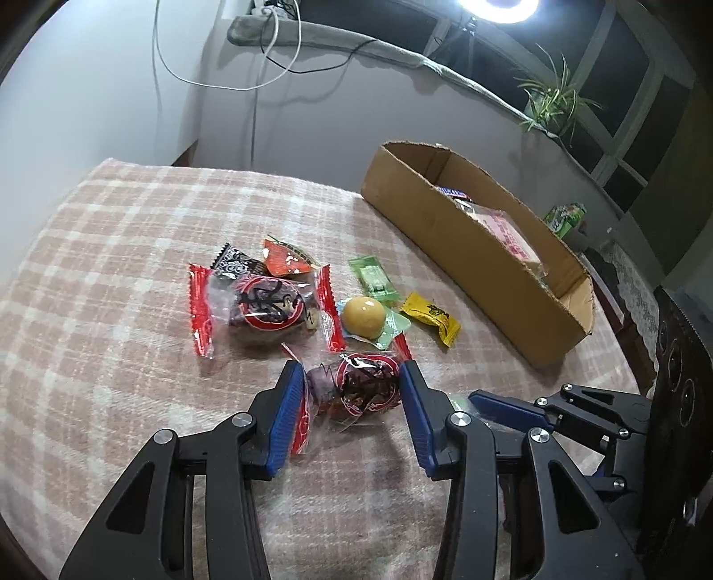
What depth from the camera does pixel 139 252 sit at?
0.149m

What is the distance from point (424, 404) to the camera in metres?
0.084

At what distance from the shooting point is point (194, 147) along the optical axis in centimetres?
52.7

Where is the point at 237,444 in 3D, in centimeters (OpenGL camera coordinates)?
(-3.2, -4.1, -6.4)

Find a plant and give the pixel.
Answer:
[553, 98]

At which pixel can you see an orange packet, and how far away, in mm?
(268, 261), 154 mm

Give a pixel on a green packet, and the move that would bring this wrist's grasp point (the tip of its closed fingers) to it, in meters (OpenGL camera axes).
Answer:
(374, 279), offset (0.017, 0.047, -0.067)

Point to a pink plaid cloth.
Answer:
(111, 267)

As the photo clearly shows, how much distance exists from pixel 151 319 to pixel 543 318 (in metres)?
0.269

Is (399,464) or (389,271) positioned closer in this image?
(399,464)

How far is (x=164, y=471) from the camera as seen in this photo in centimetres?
4.8

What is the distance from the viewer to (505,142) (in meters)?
0.569

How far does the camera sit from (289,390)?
93mm

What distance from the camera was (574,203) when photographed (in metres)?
0.699

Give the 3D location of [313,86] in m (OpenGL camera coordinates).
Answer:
(-0.084, 0.454, -0.463)

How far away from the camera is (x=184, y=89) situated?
339 millimetres

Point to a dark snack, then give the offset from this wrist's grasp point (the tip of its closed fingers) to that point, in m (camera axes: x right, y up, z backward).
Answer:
(356, 390), offset (0.002, -0.003, 0.025)

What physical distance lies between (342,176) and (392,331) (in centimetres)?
57.8

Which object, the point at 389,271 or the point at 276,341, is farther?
the point at 389,271

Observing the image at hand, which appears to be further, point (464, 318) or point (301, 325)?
point (464, 318)

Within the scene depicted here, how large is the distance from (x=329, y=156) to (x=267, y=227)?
496mm

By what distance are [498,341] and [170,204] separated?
0.302 metres

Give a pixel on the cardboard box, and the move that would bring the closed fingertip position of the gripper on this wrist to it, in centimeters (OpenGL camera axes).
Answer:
[450,250], offset (8.4, 7.4, -8.9)
